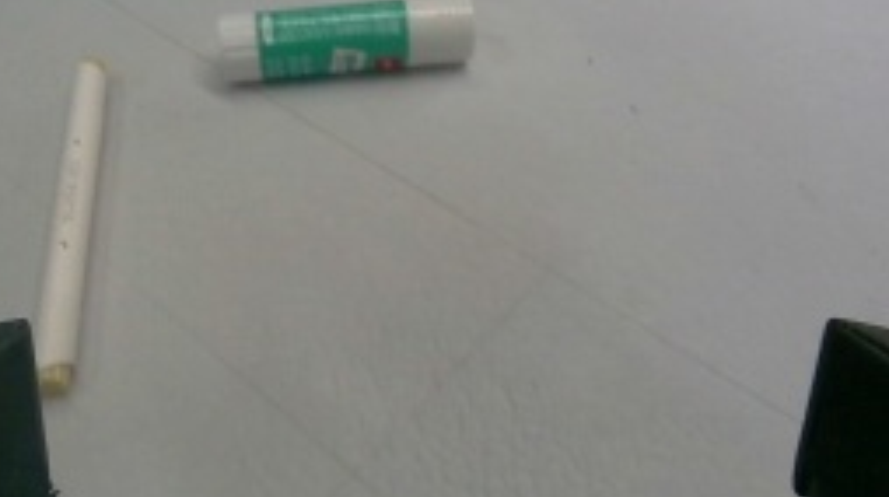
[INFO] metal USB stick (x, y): metal USB stick not found
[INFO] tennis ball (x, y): not in frame
[INFO] width of the green-and-white glue stick in scene (centimetres): 2.5
[INFO] pixel of the white stick: (x=64, y=211)
